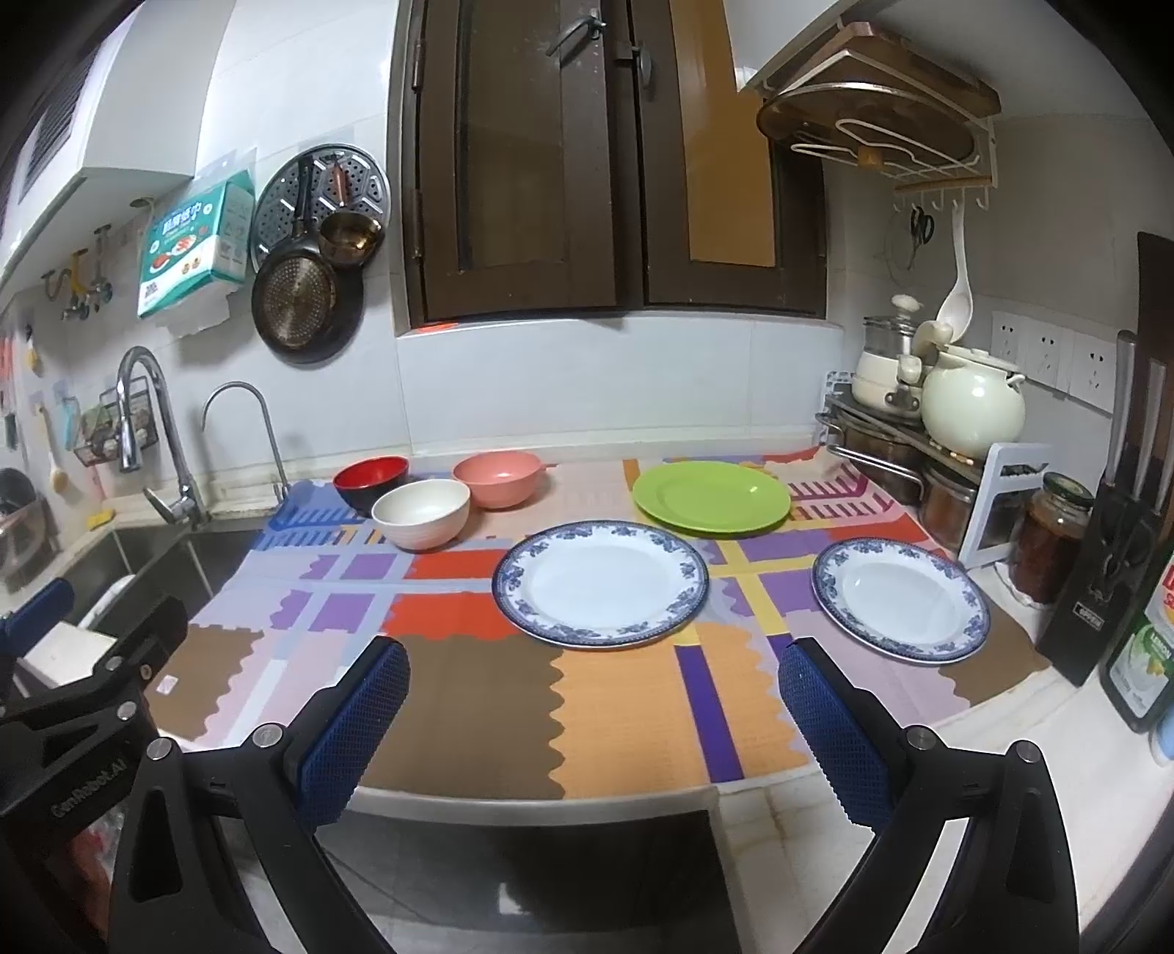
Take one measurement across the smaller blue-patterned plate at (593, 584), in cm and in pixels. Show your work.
Actual span ≈ 21.6 cm
Edge pixels: (492, 584), (708, 584)
Span in the image = 708 - 492 = 216 px
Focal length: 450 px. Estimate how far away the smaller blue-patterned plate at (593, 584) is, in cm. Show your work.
Distance from the camera = focal length × actual span / span in the image = 450 × 21.6 / 216 = 45.0 cm
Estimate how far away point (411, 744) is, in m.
0.283
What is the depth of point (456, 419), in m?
0.712
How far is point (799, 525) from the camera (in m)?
0.552
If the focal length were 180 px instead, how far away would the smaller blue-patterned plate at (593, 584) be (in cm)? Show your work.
Distance from the camera = focal length × actual span / span in the image = 180 × 21.6 / 216 = 18.0 cm
